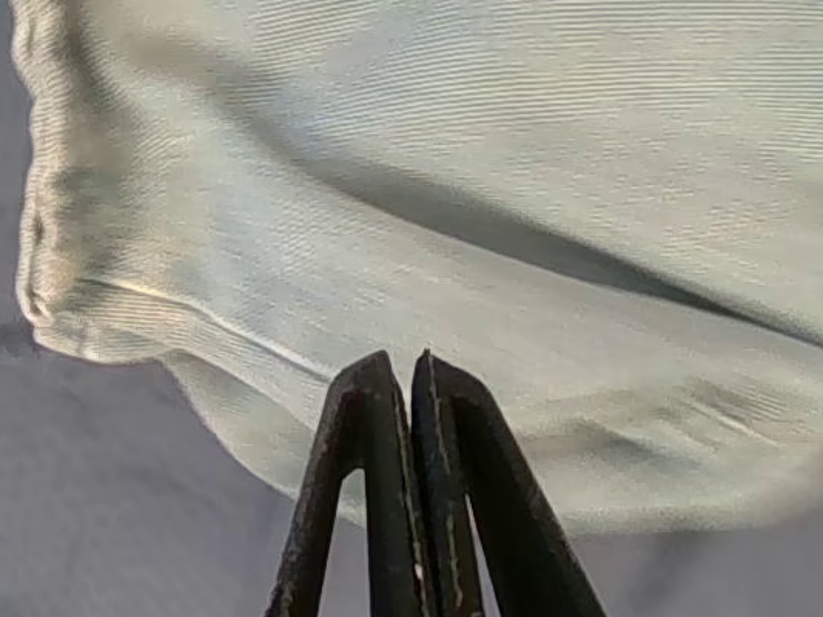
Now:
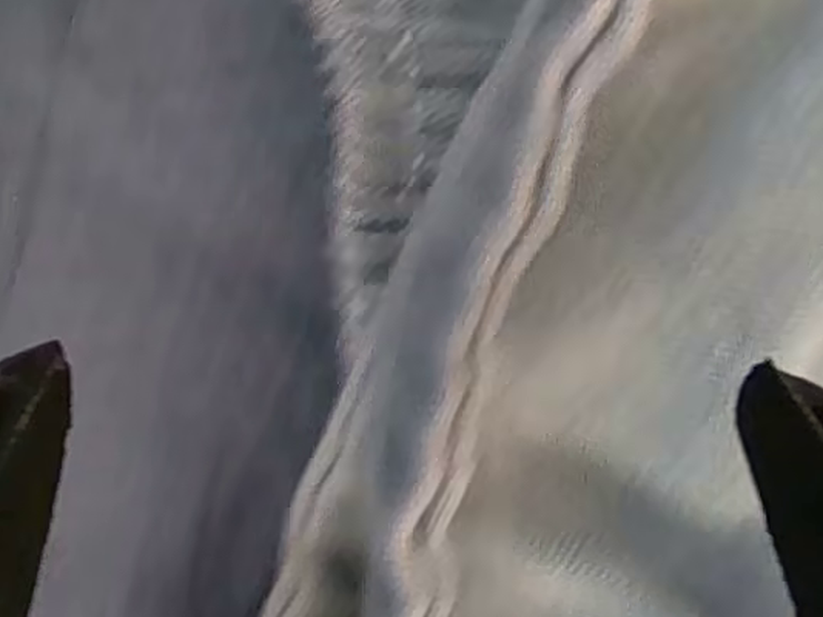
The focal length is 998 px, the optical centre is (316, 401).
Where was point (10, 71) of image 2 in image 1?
out of view
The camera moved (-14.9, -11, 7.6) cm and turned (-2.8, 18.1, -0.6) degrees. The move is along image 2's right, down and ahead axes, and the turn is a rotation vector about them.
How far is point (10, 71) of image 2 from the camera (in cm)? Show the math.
Same point in image 1: out of view, so can't triangulate
Depth: about 17.0 cm
